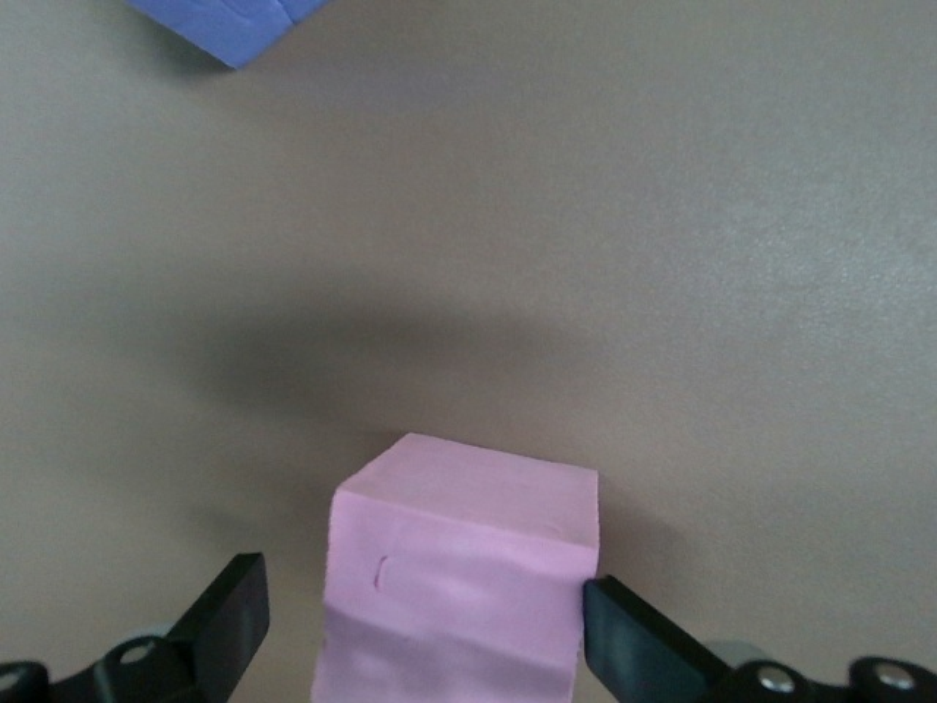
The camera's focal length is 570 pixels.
Operator question: how far should I jog the arm left/right and up/down to center on the purple block at x=232, y=30 (cm)? Just the number. Use signs: + is left and down. (6.2, -15.7)
Operator question: how far should I jog the arm left/right and up/down to center on the pink block at x=463, y=548 (cm)? Just the number. Use signs: + is left and down. (-0.9, -2.0)
Robot self-check: advance 7cm in gripper direction; still short of the purple block at x=232, y=30? no
Estimate the distance from the camera to the pink block at x=463, y=548. Report lengths in cm. Just the number. 12.7
